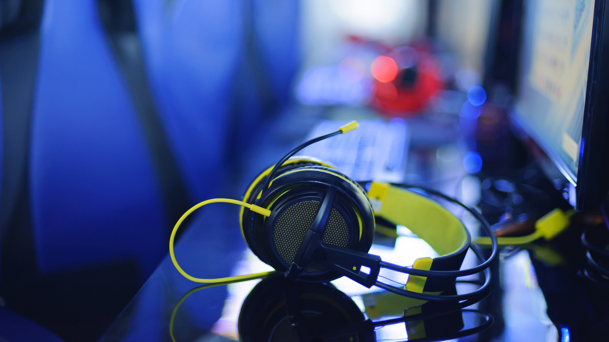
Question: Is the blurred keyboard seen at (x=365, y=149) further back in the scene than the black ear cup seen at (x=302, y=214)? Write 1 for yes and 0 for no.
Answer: 1

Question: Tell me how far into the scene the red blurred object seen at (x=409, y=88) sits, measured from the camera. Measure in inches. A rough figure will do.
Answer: 38 in.

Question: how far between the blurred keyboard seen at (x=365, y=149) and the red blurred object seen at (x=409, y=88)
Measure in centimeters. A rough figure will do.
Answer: 28 cm.

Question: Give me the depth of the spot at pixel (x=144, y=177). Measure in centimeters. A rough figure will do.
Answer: 59 cm.

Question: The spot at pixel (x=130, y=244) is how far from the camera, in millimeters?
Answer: 568 mm.

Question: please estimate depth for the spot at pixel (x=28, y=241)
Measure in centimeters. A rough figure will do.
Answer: 45 cm.

